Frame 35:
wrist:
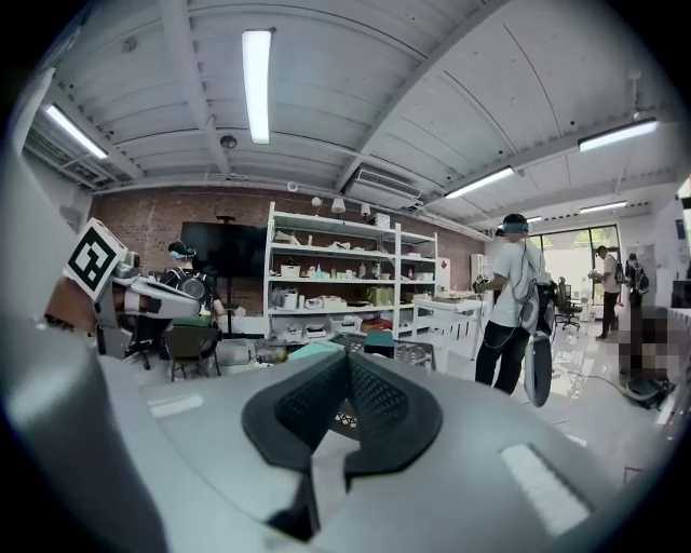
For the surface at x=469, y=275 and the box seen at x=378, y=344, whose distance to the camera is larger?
the surface at x=469, y=275

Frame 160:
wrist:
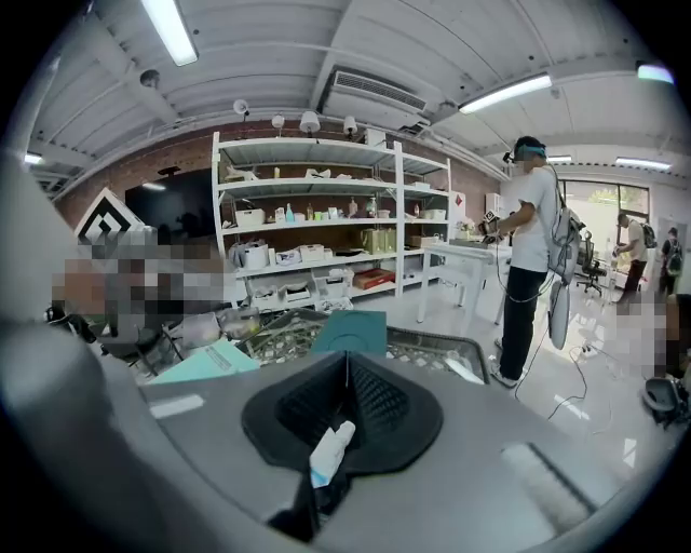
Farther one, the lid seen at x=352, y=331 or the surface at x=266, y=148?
the surface at x=266, y=148

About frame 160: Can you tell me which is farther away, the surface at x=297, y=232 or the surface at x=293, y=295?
the surface at x=297, y=232

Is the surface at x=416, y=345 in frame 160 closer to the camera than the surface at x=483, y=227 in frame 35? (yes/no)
yes

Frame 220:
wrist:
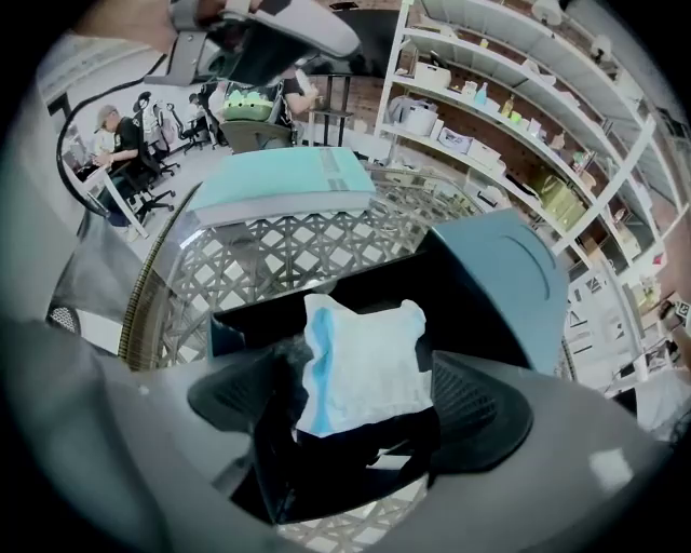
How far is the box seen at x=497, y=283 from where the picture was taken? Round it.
0.1 m

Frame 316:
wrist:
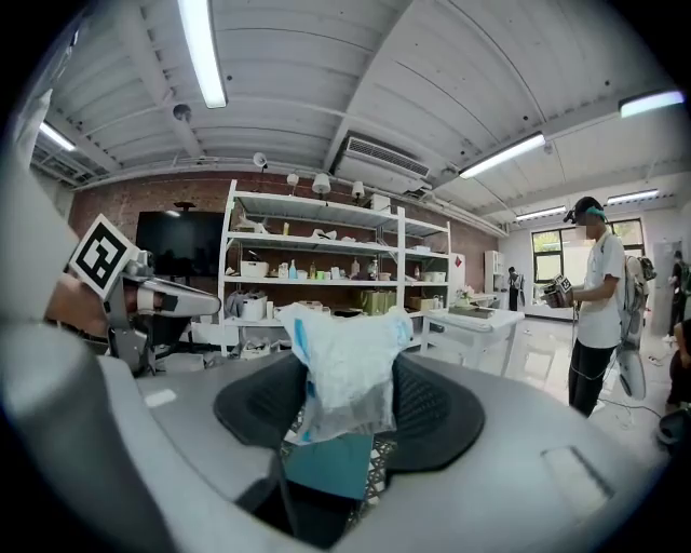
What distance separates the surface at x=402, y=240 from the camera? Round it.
2.0 m

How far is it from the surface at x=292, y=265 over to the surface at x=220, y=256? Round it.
0.7 m

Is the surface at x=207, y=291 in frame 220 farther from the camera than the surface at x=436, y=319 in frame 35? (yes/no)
no

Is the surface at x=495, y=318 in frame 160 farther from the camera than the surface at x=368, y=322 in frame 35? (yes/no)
no

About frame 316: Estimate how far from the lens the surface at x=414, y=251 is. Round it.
2.0 m

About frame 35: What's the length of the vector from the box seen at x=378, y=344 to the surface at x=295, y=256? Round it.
2.2 m

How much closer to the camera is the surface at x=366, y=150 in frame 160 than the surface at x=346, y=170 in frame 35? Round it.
0.7 m

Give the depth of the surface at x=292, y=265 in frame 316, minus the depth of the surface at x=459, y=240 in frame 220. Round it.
1.5 m

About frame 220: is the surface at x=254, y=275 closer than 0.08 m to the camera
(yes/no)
no

